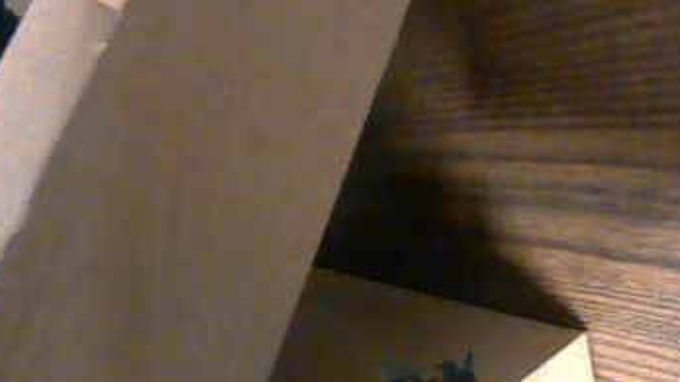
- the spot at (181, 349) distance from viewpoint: 9.4 cm
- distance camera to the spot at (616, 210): 12.1 cm
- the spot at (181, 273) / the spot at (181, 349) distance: 1.1 cm
